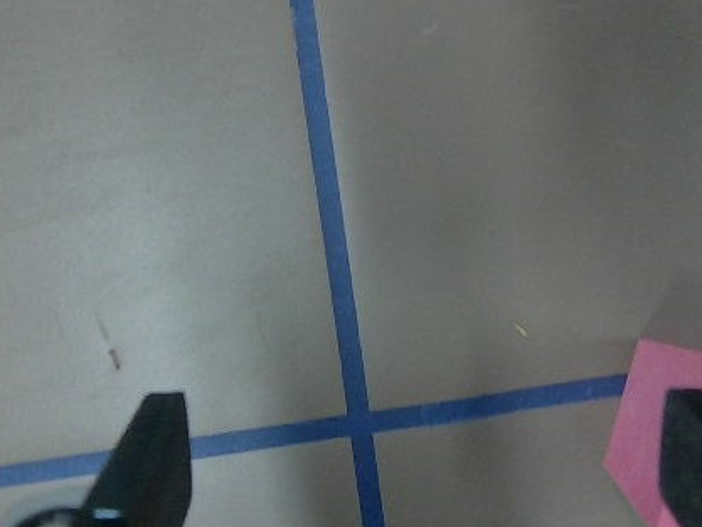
The spot at pixel <642, 366> is how far from the camera in millimeters?
About 339 millimetres from the camera.
From the camera, how far is the spot at pixel <303, 253> in millimeters?
Around 343 millimetres.
For this image, determine the depth of the spot at pixel <485, 376>. In millimeters, please.
352 millimetres.
Let me check the distance from the spot at pixel <642, 366> to the spot at pixel <118, 123>. In millimeters, please.
Somewhere around 246 millimetres.
What's the distance between the spot at pixel <457, 127> and the spot at pixel <303, 253> in millimeters?
About 85 millimetres, straight-line.
Checking: how far is the spot at pixel <361, 443> from my camera right now in millimeters?
It's about 357 millimetres away.
